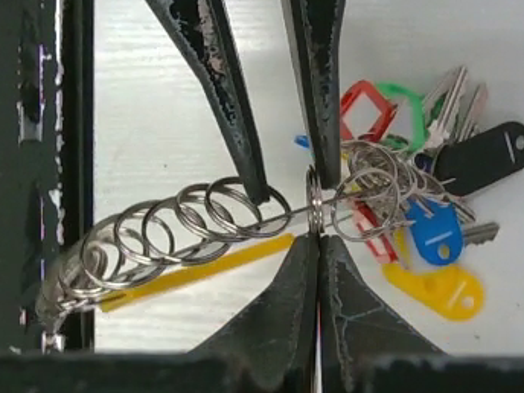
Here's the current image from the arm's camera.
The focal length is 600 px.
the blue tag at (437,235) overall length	2.9 cm
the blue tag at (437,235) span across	1.9 cm
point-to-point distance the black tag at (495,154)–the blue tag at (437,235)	4.1 cm
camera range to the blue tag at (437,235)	24.7 cm
